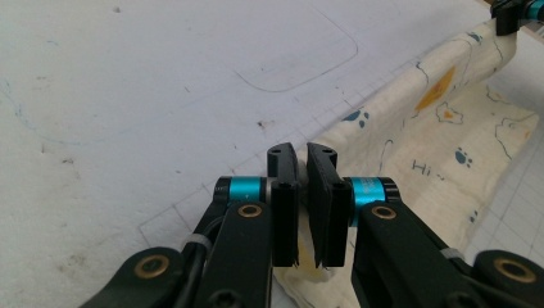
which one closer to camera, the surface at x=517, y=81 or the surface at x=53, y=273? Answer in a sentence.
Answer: The surface at x=53, y=273 is closer to the camera.
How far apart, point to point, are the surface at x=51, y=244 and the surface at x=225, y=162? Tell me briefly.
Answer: roughly 3.6 inches
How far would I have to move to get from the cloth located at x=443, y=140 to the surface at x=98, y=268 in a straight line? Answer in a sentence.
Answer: It comes to 9.8 inches.
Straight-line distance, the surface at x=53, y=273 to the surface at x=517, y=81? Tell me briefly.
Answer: ~18.3 inches
